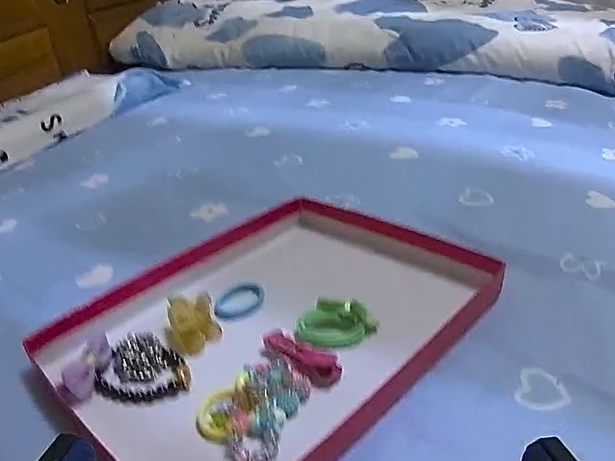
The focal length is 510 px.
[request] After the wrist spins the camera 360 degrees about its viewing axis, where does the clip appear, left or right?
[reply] left
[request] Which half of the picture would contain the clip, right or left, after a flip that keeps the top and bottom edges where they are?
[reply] right
